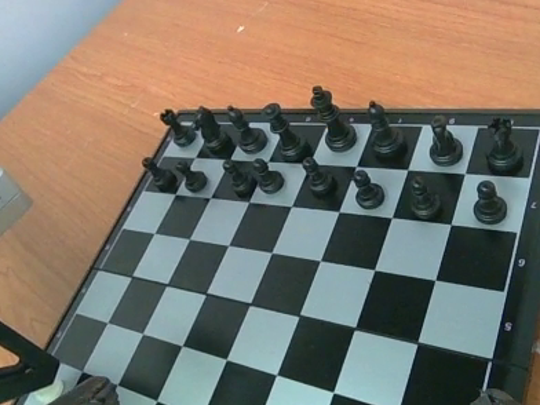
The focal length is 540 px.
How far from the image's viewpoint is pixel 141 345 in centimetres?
31.1

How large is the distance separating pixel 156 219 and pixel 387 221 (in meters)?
0.162

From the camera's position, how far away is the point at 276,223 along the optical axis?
31.7 cm

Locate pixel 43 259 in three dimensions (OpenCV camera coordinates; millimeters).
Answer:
(-176, 45, 425)

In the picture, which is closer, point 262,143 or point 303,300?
point 303,300

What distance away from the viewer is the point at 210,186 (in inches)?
14.25

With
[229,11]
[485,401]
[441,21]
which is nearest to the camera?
[485,401]

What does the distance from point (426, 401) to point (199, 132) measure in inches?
9.91

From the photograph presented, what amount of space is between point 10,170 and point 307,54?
12.13 inches

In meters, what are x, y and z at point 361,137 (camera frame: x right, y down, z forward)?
(0.056, -0.039, 0.327)

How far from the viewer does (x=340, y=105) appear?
14.75 inches

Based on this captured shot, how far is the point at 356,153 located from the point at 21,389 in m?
0.229

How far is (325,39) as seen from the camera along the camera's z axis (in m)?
0.424

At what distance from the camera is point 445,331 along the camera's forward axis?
23.8 cm

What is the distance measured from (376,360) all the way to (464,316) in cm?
4.5

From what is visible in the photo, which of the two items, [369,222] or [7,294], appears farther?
[7,294]

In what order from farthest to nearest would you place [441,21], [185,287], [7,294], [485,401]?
[7,294] > [441,21] > [185,287] > [485,401]

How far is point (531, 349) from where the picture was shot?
219 mm

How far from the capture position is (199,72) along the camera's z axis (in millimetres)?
476

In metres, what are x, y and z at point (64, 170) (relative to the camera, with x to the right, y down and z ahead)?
(-0.182, -0.028, 0.484)

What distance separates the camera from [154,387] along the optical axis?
0.950 feet

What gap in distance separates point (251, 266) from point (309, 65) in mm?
182

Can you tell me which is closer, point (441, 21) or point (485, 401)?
point (485, 401)
